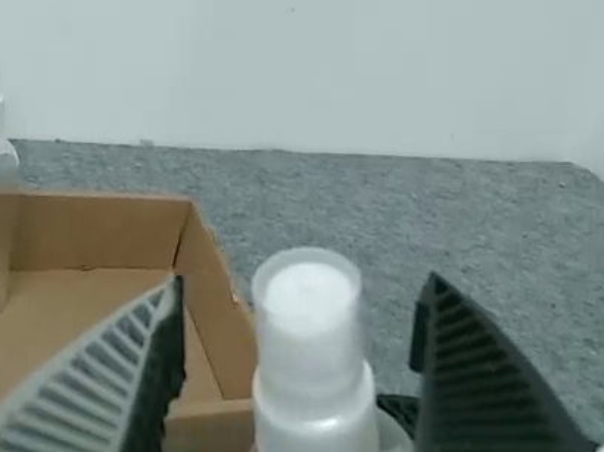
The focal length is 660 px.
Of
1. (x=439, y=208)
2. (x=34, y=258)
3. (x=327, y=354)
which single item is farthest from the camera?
(x=439, y=208)

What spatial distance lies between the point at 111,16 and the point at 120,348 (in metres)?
0.419

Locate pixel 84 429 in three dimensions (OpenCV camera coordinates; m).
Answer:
(-0.029, 0.027, 0.088)

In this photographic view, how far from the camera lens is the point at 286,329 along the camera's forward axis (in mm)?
121

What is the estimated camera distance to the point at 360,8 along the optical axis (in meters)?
0.563

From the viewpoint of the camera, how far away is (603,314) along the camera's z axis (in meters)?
0.558

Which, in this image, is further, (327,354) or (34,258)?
(34,258)

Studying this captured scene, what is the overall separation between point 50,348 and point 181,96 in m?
0.263

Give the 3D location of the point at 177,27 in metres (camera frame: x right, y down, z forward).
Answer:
(-0.095, -0.153, 0.497)

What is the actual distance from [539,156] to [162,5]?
0.512 m

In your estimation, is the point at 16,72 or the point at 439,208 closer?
the point at 16,72

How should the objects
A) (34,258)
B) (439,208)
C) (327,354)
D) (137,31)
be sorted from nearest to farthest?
(327,354), (34,258), (137,31), (439,208)

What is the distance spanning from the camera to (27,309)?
35.0 centimetres

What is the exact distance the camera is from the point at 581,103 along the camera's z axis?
0.780 metres

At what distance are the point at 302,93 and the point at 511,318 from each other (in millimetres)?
256

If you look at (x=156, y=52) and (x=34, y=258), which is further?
(x=156, y=52)

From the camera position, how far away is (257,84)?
22.10 inches

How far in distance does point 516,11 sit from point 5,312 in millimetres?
535

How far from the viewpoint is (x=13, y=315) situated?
34.4 centimetres

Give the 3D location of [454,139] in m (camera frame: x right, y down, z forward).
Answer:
(0.163, -0.093, 0.719)

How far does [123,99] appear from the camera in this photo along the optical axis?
0.512m

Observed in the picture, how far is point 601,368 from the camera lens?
0.492m

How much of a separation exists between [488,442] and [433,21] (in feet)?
1.862
